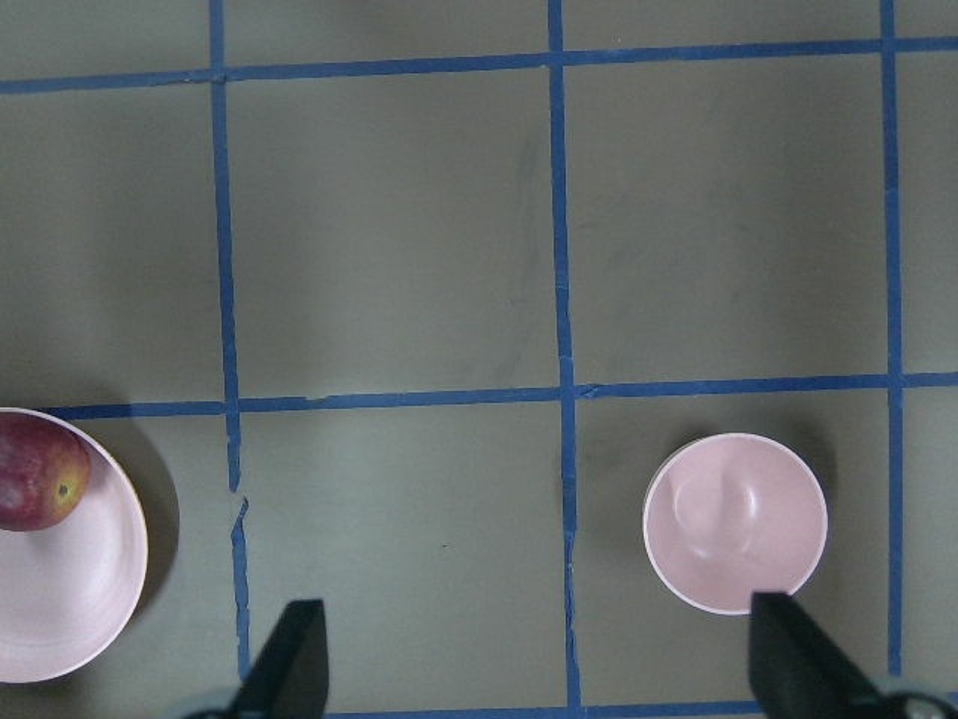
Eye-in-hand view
Am I to the right of the apple, meaning I should slide left? Answer yes or no.
yes

Please estimate how far the apple lies ahead of the gripper tips along its pointing axis. Use m.
0.280m

